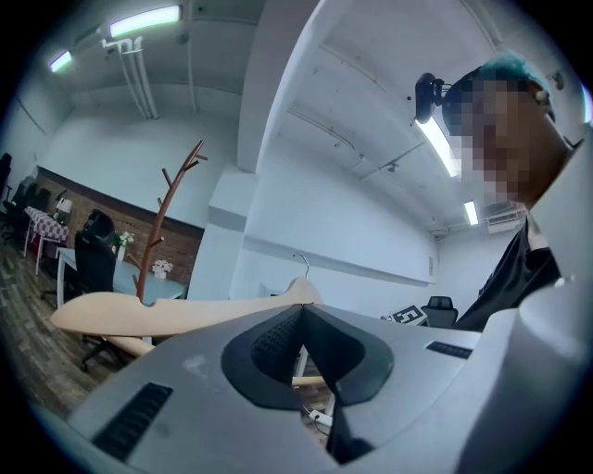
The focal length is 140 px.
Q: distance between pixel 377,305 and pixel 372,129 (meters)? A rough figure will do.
About 2.8 metres.

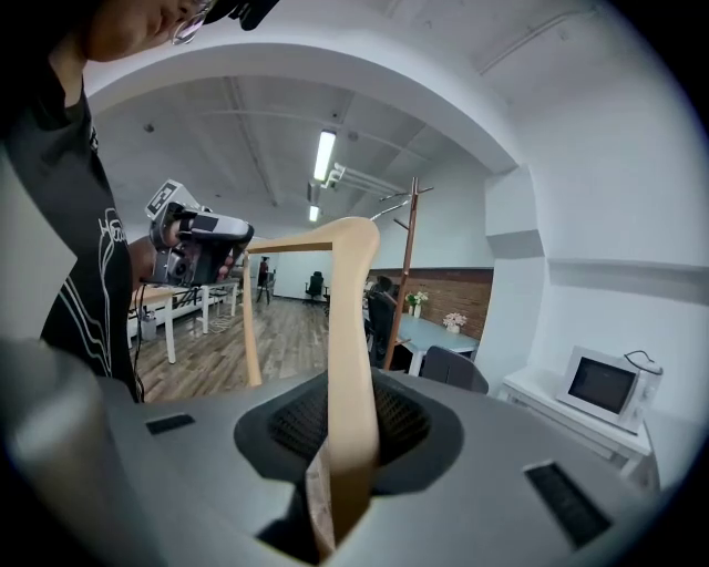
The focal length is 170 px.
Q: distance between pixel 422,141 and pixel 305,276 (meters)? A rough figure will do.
About 5.0 metres.

